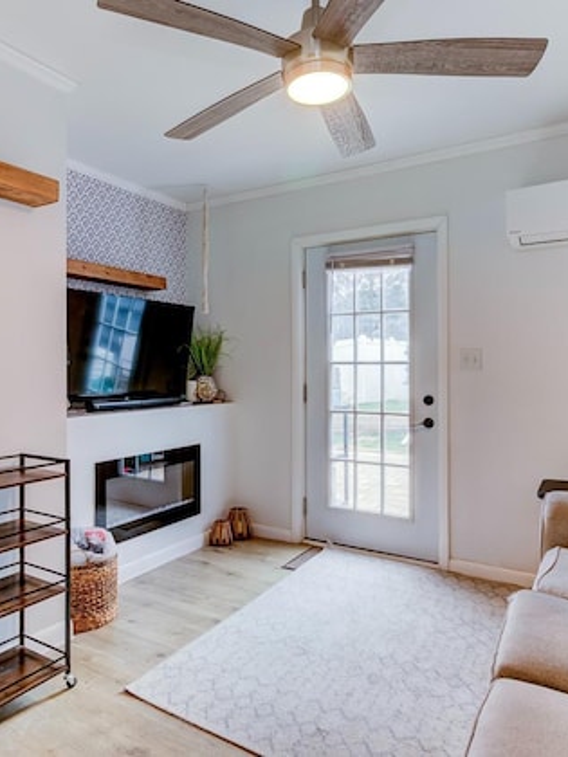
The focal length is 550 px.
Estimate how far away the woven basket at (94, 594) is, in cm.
253.9
